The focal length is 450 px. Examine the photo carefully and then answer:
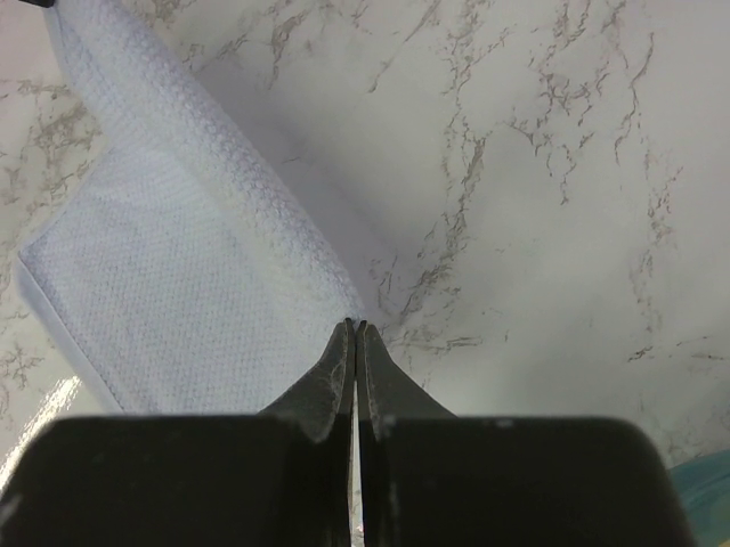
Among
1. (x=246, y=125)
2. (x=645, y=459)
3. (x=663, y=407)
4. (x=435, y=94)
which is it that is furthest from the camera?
(x=246, y=125)

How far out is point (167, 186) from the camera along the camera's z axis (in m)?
0.282

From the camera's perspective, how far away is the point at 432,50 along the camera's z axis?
256 millimetres

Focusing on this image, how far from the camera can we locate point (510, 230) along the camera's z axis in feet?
0.783

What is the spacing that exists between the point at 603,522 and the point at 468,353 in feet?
0.707

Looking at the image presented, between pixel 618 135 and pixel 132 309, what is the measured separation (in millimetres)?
304

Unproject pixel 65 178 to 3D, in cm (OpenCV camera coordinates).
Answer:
(-21.5, -7.0, 31.9)

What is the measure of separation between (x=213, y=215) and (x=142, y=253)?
5.9 centimetres

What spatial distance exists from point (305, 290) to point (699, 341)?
190 millimetres

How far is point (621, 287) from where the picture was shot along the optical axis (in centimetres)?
22.3

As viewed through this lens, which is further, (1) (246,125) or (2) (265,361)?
(1) (246,125)

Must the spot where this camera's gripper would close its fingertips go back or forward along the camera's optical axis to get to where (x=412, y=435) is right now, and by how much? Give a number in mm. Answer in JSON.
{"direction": "back", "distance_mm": 115}

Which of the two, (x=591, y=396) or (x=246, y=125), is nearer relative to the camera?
(x=591, y=396)

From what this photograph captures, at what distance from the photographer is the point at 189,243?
0.280 metres

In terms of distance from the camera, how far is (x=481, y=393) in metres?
0.236

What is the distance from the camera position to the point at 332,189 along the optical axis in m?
0.266

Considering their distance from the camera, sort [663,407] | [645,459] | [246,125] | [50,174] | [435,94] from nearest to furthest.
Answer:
[645,459]
[663,407]
[435,94]
[246,125]
[50,174]

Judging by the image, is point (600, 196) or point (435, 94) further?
point (435, 94)

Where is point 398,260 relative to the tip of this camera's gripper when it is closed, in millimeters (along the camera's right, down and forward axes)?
(22, -29, 104)

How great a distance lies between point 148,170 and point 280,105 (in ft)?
0.309

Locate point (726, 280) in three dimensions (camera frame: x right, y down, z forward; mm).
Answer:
(174, 3, 212)

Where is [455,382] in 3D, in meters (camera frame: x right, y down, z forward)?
(0.050, 0.058, 0.240)

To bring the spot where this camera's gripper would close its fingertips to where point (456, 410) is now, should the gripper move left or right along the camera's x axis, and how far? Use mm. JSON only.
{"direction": "right", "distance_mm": 52}

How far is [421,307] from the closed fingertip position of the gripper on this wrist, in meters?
0.105

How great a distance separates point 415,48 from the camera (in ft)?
0.850

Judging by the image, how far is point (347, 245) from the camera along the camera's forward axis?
0.261 meters

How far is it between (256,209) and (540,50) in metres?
0.179
